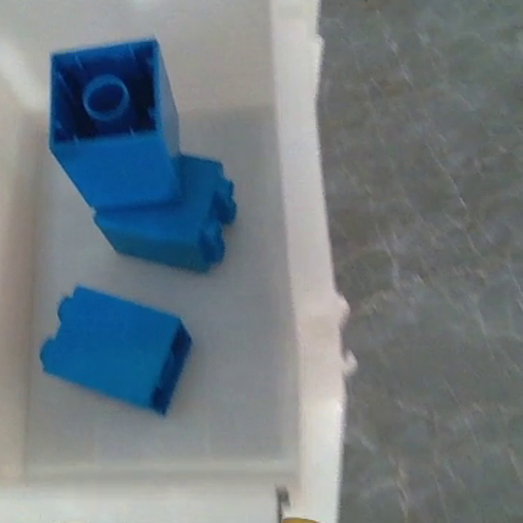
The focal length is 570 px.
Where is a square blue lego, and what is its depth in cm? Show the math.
Location: (114, 133)
Endpoints: (104, 46), (122, 206)
Apparent size = √((122 − 104)² + (206 − 46)²) = 161 px
Physical size ≈ 4.9 cm
Depth = focal length × physical size ÷ apparent size = 570 × 4.9 ÷ 161 = 17.3 cm
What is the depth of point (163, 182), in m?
0.178
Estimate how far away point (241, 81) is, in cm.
21.3
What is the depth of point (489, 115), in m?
0.218
